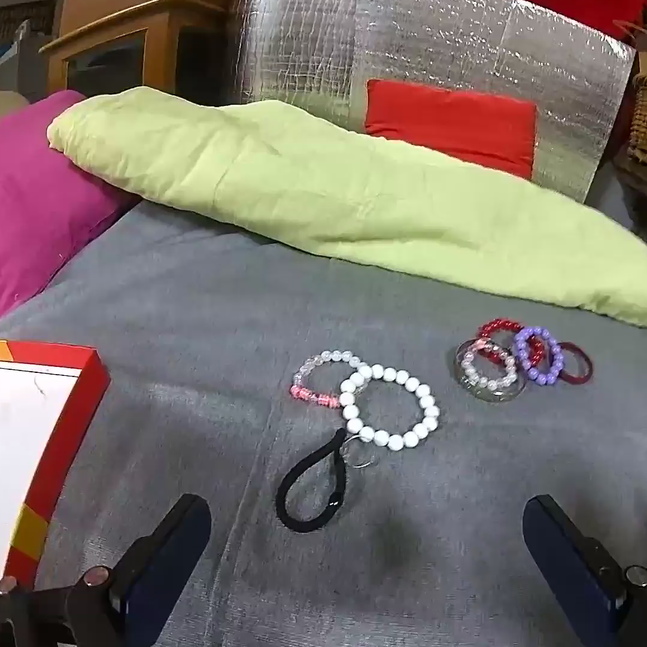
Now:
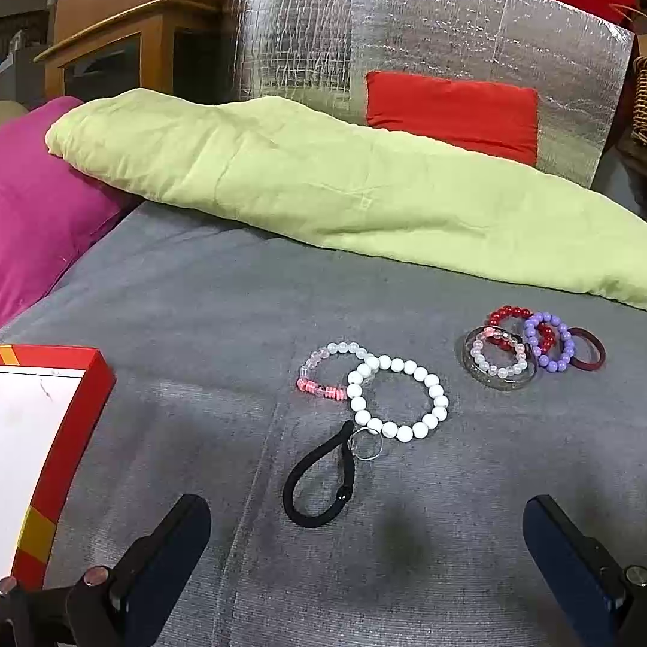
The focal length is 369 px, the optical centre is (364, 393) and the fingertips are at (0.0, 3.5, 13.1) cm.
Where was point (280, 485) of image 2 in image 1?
[273, 490]
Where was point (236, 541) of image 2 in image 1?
[228, 544]
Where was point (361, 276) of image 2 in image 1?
[356, 286]
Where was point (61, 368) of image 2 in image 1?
[57, 366]
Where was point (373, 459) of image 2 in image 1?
[364, 466]
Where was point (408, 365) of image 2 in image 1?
[400, 375]
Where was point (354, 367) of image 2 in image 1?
[347, 375]
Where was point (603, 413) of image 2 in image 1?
[591, 426]
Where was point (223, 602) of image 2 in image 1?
[216, 603]
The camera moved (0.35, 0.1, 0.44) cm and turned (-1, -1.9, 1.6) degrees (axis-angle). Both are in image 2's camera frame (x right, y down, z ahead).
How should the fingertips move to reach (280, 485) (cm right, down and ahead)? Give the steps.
In image 1: (273, 490)
Lens distortion: small
With the camera's turn undone = (273, 490) rotated by (1, 1.9, -1.6) degrees = (289, 485)
Disparity in x = 289 - 280 = 9 px, too small to triangulate
Depth by eye: about 19.2 cm
Right of the camera: about -4.5 cm
Down from the camera: about 5.0 cm
Offset = (right, down, depth) - fingertips = (-4.5, 5.0, 19.2) - (0.0, 3.5, 13.1) = (-4.5, 1.5, 6.1) cm
Between the fingers? no
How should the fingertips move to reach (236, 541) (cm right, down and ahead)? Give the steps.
In image 1: (228, 544)
Lens distortion: too large to triangulate
Depth by eye: about 16.6 cm
Right of the camera: about -6.4 cm
Down from the camera: about 7.4 cm
Offset = (right, down, depth) - fingertips = (-6.4, 7.4, 16.6) - (0.0, 3.5, 13.1) = (-6.4, 3.9, 3.5) cm
Between the fingers? no
